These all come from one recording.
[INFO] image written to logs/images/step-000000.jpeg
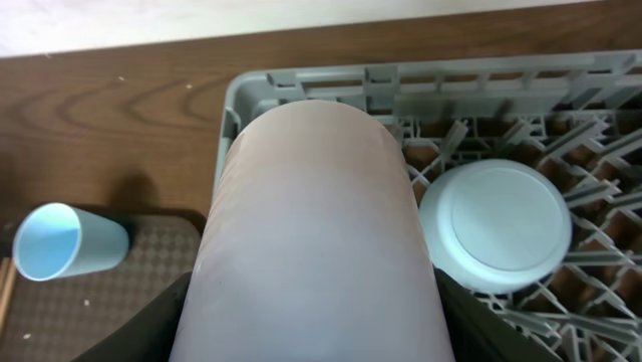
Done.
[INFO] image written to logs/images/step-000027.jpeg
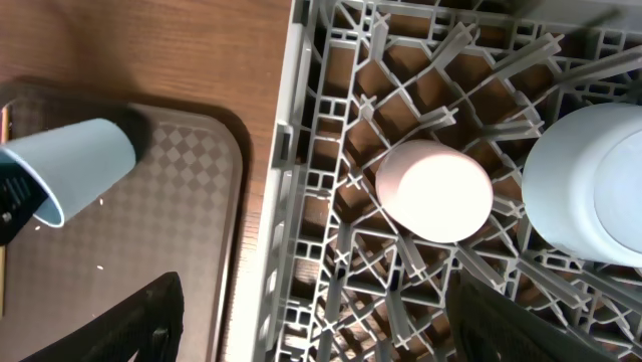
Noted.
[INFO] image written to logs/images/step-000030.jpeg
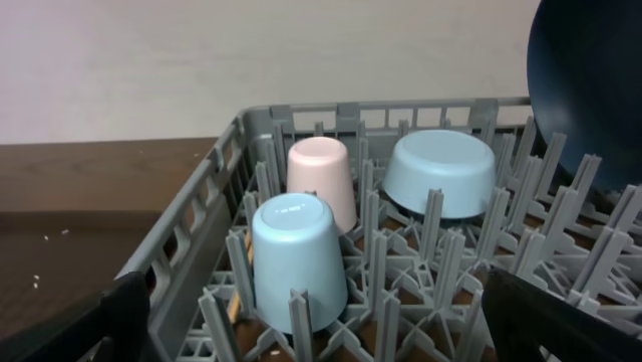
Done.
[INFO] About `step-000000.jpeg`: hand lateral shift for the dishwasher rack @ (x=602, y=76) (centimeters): 25 to the right
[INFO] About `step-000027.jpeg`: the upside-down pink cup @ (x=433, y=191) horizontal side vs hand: right
